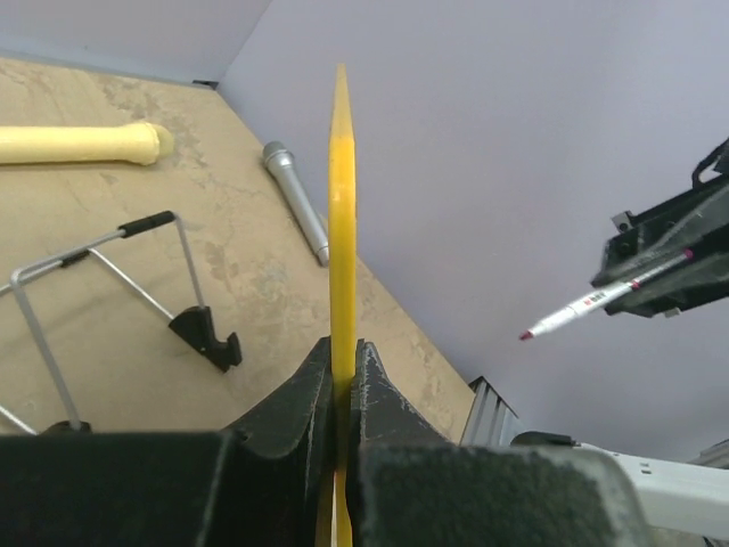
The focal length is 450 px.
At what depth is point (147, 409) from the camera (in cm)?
35.4

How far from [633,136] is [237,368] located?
0.597 meters

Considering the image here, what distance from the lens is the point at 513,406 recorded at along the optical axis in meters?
0.786

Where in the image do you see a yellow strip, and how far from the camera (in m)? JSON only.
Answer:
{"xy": [340, 218], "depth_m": 0.093}

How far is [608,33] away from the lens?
590mm

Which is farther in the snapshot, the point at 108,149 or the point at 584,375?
the point at 584,375

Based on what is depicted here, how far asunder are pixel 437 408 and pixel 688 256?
0.443 meters

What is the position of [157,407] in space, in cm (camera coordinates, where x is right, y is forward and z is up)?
(-17.6, 36.2, -10.7)

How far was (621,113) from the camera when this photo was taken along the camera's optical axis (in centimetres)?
60.7

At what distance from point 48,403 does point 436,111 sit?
622mm

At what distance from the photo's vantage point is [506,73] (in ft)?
2.134

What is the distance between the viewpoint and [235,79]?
0.829m

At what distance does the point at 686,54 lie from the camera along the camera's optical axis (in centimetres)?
56.4

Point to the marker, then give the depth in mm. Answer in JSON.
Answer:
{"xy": [604, 299], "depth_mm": 248}

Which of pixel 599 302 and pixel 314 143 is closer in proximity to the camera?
pixel 599 302

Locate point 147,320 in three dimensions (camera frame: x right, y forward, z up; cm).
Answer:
(-20.5, 40.4, -4.0)

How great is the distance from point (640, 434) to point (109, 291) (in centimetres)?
78.2

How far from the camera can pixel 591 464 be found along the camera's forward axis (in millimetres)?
34

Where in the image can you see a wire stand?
(136, 288)

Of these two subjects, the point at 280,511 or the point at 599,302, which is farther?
the point at 599,302
